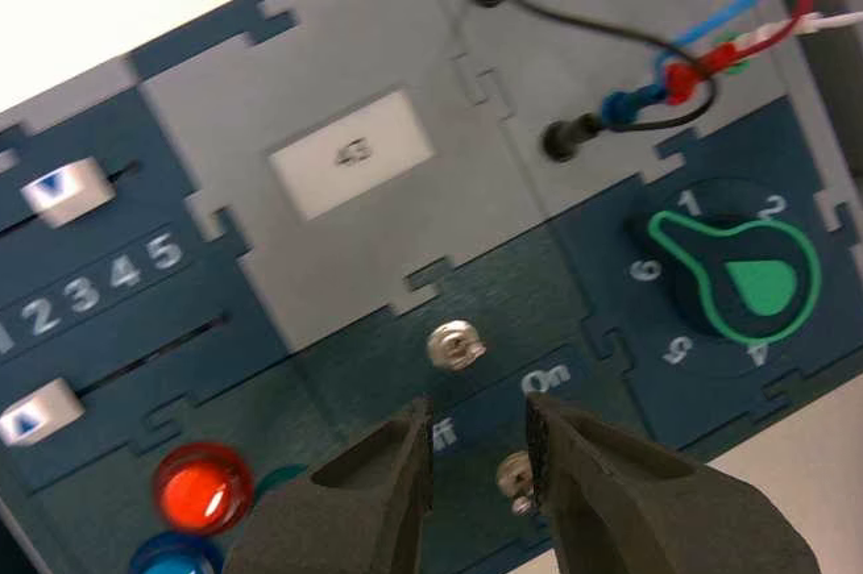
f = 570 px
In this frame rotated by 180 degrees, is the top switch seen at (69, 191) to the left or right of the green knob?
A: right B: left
A
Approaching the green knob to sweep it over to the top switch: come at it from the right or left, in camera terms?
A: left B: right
B
